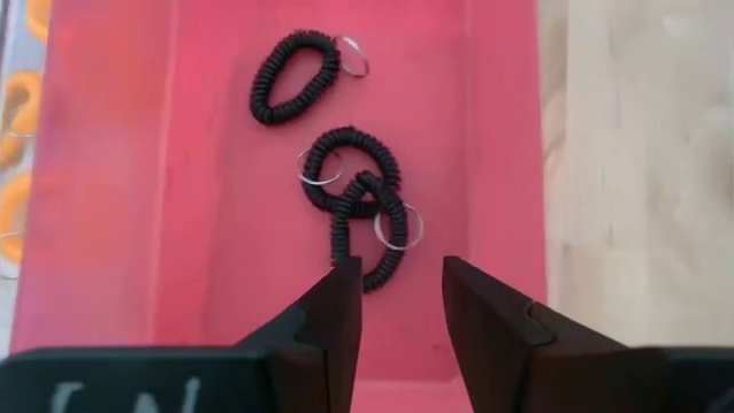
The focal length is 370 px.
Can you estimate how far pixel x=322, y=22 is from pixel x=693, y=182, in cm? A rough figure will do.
about 22 cm
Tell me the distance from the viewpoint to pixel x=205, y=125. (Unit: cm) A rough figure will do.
about 21 cm
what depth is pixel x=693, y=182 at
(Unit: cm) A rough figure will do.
about 20 cm
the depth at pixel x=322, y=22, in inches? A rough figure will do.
about 8 in
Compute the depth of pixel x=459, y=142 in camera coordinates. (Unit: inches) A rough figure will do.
about 8 in
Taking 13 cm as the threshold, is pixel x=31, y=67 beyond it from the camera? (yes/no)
yes
